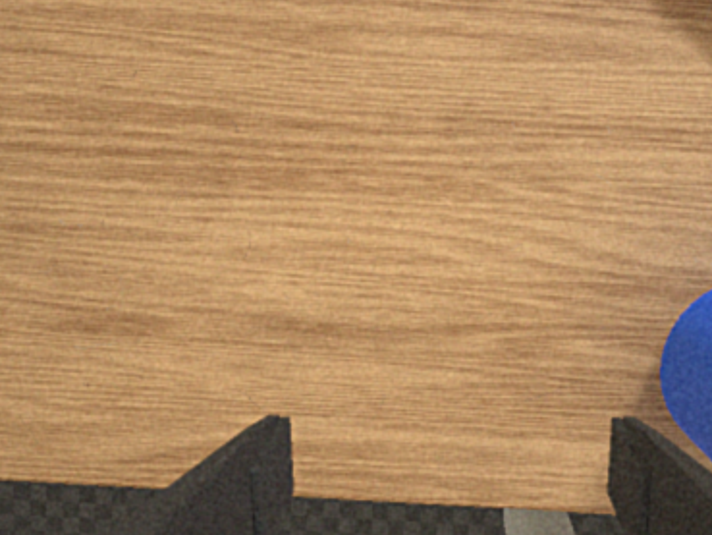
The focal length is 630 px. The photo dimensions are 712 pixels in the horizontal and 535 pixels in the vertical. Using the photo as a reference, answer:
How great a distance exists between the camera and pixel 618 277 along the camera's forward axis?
22.9 centimetres

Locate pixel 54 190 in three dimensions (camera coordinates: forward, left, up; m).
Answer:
(0.256, 0.110, 0.029)

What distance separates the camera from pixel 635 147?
0.22m

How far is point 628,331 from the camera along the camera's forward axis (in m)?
0.23

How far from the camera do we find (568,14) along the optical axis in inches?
8.66

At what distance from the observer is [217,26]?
23.9 centimetres

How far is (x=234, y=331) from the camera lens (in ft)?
0.83

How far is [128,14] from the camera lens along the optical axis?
0.800 ft

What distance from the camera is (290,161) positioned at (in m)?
0.24

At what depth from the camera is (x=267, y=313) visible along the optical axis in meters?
0.25

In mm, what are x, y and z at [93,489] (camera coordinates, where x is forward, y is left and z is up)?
(983, 369, -319)
